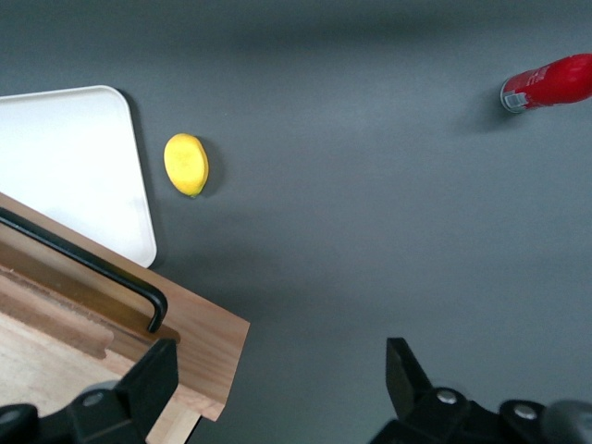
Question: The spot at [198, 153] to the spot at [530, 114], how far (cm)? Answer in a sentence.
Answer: I'd say 48.2 cm.

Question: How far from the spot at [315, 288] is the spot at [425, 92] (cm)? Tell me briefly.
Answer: Around 33.3 cm.

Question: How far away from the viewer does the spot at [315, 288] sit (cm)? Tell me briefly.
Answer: 56.1 cm.

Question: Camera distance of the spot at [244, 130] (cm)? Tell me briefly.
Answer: 51.3 cm from the camera.

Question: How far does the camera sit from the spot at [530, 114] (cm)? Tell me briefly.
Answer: Around 51.8 cm.

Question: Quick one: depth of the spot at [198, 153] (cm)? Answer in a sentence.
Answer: That's 48.3 cm.

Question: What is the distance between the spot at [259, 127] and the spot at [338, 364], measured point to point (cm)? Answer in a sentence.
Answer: I get 39.9 cm.

